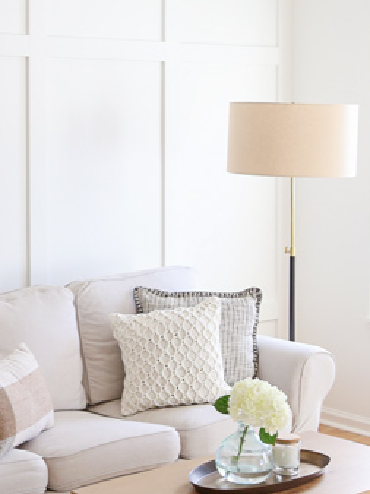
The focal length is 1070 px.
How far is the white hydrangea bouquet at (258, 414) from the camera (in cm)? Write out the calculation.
Opposite edges: (231, 388), (291, 430)
True size ~ 21.2 cm
Size in pixels = sqrt((291 - 231)**2 + (430 - 388)**2) = 73 px
Depth = focal length * true size / size in pixels = 1070 * 21.2 / 73 = 310.7 cm
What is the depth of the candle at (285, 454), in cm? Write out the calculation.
Opposite edges: (287, 433), (287, 475)
True size ~ 13.0 cm
Size in pixels = 475 - 433 = 42 px
Depth = focal length * true size / size in pixels = 1070 * 13.0 / 42 = 331.2 cm
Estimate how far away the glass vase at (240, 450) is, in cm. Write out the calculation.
Opposite edges: (242, 424), (242, 484)
True size ~ 17.9 cm
Size in pixels = 484 - 424 = 60 px
Depth = focal length * true size / size in pixels = 1070 * 17.9 / 60 = 319.2 cm
